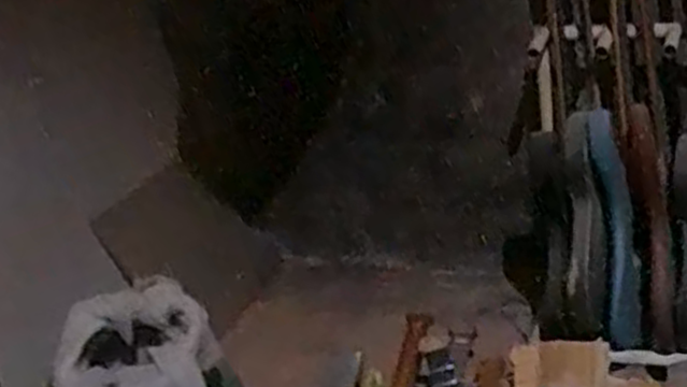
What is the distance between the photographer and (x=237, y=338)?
6.651ft

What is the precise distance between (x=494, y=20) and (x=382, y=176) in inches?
18.44

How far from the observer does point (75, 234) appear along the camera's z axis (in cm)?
159.2

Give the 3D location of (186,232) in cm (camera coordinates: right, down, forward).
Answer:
(-36.6, 10.1, 213.1)

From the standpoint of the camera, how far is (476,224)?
1.934 metres

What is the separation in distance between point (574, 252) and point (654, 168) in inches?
9.03

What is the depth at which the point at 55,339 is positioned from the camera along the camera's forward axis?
162.0 centimetres

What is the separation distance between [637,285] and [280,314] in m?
0.886

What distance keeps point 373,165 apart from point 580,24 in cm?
66.2

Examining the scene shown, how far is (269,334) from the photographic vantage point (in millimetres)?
2025

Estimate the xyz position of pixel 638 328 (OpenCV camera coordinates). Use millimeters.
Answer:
(561, 255, 1514)

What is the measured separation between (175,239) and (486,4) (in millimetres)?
934

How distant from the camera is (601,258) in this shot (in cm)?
155.3

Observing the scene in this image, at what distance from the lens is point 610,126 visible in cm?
150.6

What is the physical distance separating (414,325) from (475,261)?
34.3cm

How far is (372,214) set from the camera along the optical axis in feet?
6.754

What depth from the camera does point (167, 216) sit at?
212.0 centimetres

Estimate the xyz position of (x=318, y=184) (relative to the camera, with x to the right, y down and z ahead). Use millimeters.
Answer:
(-52, -19, 2077)
